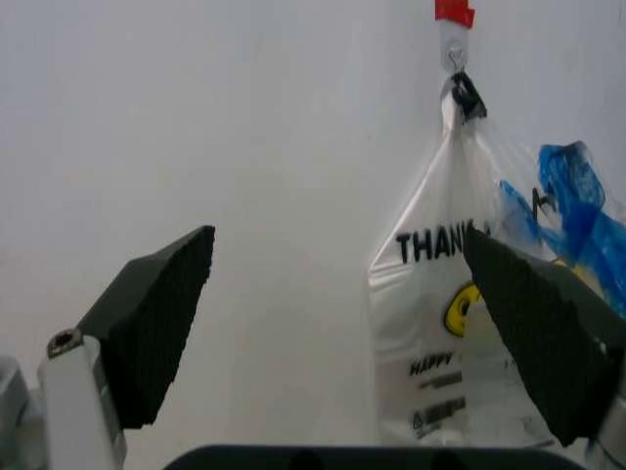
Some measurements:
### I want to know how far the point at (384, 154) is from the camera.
18.1 inches.

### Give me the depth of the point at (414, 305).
18.0 inches.

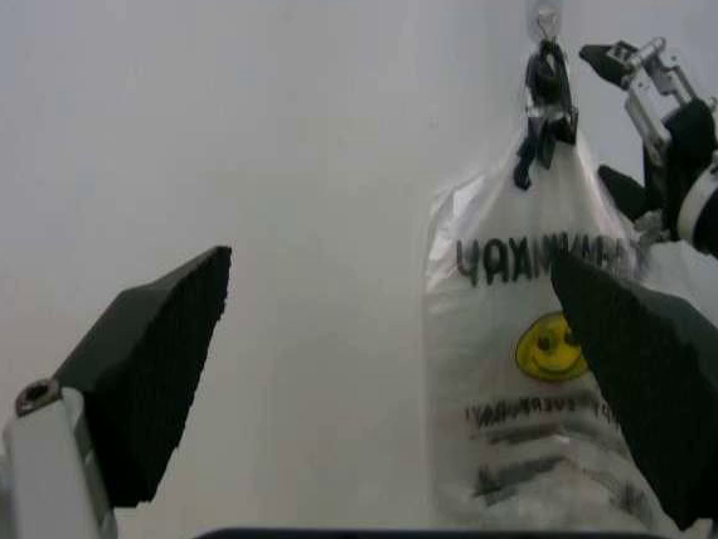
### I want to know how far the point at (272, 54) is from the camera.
16.9 inches.

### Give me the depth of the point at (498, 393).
18.9 inches.

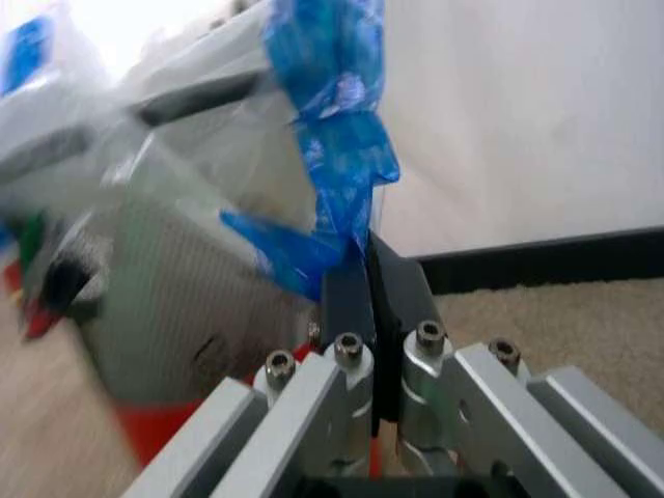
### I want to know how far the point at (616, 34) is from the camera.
14.4 inches.

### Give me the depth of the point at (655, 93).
14.5 inches.

